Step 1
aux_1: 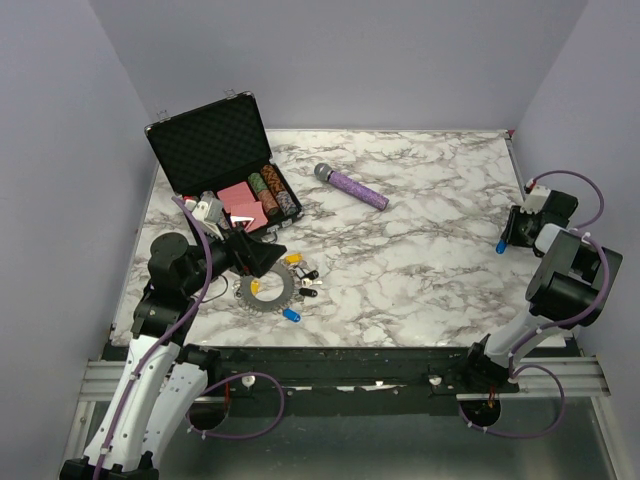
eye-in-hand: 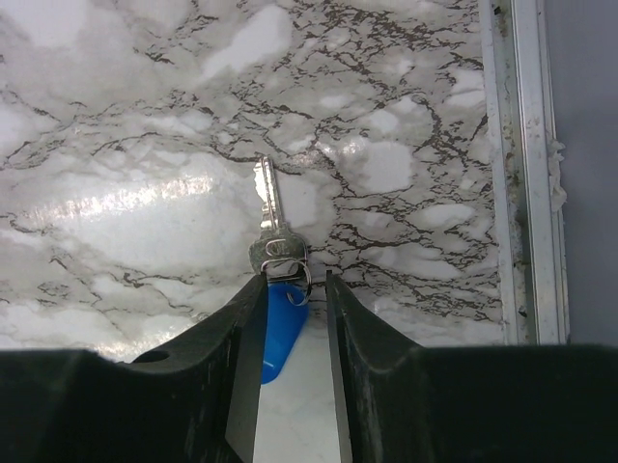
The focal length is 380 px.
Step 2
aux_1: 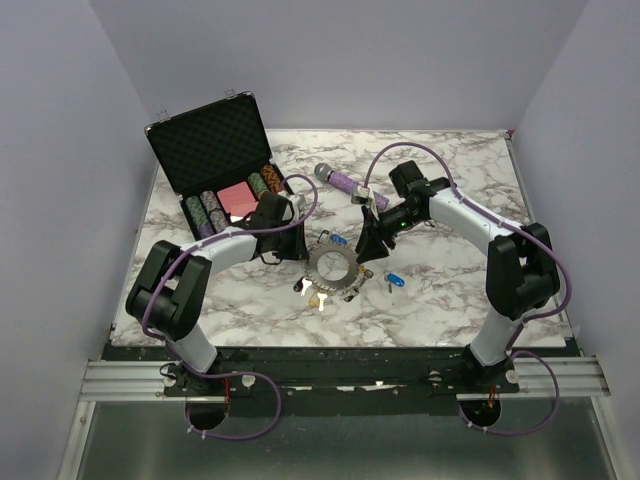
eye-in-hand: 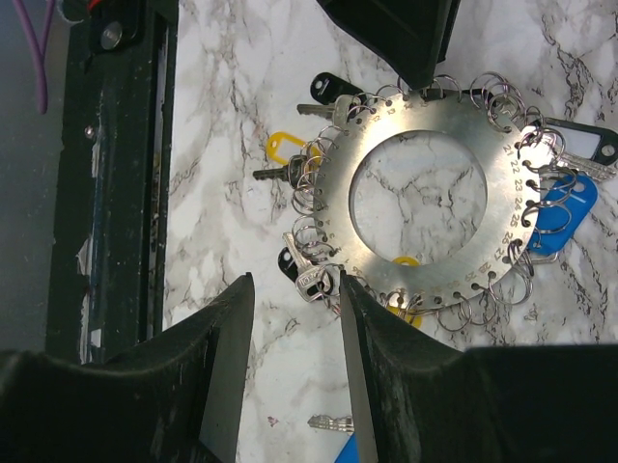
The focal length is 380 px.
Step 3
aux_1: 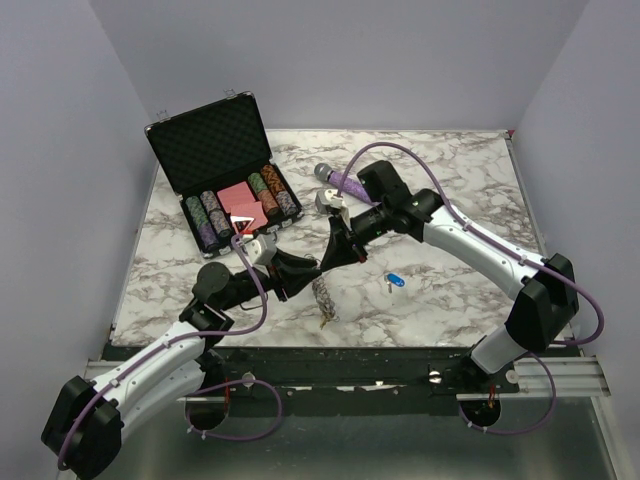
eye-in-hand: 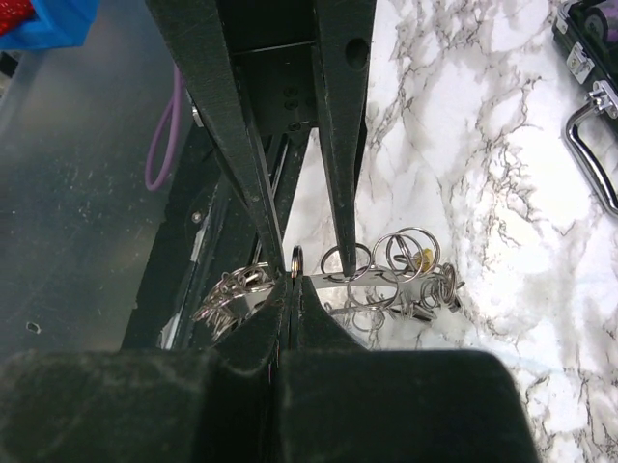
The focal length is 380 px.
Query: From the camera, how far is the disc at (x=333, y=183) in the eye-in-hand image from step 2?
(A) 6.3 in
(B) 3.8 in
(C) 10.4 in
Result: C
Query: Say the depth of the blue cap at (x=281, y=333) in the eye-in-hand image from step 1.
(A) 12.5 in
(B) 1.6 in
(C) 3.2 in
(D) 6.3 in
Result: D
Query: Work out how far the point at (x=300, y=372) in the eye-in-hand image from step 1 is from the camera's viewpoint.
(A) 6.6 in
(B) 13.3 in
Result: A
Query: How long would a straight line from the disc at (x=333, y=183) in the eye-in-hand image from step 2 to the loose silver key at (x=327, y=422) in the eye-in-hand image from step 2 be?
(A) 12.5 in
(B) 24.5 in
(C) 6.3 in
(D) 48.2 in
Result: C
